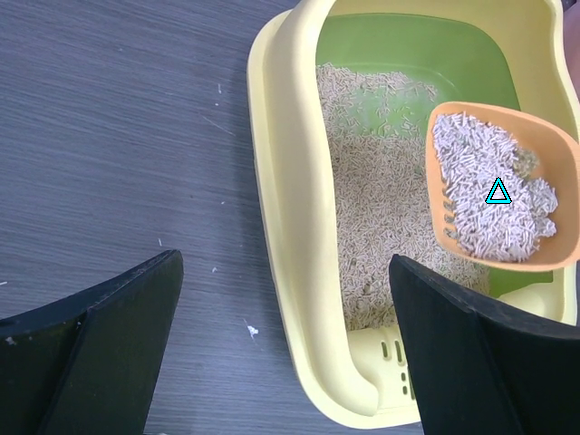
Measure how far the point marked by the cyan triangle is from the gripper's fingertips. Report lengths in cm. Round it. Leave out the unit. 16
